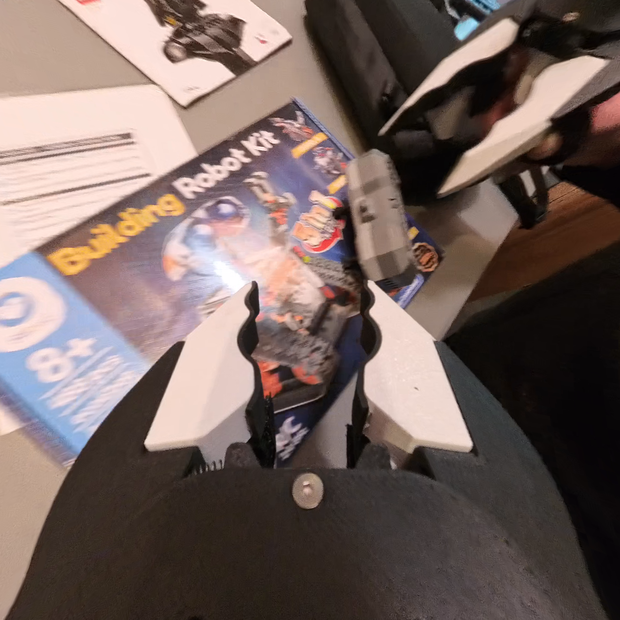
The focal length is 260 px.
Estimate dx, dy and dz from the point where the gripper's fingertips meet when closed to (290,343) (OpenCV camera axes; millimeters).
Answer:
(-15, 41, 48)

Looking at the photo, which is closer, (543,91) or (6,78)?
(543,91)

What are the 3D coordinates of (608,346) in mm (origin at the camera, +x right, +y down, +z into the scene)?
(213, 26, 186)

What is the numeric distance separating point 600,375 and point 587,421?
3.3 centimetres

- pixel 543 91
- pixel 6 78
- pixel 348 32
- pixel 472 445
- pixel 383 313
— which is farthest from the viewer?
pixel 348 32

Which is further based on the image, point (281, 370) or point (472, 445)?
point (281, 370)

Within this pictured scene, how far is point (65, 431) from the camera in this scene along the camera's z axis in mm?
151

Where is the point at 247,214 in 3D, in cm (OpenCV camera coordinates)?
(-5.2, -7.9, 21.5)

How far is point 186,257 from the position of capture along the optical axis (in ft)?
0.63

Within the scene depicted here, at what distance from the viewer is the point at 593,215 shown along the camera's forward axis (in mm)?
559

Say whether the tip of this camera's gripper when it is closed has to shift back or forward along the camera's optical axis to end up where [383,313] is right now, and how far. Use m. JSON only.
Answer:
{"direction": "back", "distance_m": 0.047}

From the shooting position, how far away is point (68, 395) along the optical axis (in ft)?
0.51

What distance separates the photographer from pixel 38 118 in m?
0.24

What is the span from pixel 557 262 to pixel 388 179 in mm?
752

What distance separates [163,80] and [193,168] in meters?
0.16

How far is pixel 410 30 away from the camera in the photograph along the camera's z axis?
0.28m

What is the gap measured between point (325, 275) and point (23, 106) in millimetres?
320

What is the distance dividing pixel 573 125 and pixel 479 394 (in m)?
0.21

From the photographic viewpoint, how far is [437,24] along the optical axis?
30.7 centimetres

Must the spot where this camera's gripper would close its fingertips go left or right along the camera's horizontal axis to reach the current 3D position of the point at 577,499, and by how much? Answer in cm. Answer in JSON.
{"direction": "right", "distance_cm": 17.6}

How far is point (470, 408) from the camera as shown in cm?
6.9

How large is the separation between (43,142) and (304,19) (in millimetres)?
378

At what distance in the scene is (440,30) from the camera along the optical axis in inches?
11.94

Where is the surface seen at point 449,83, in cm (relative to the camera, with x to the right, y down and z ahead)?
(10.2, -16.6, 19.1)

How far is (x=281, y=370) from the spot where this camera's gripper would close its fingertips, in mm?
76

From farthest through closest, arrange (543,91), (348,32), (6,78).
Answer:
(348,32)
(6,78)
(543,91)

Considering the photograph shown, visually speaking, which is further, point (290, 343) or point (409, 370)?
point (290, 343)
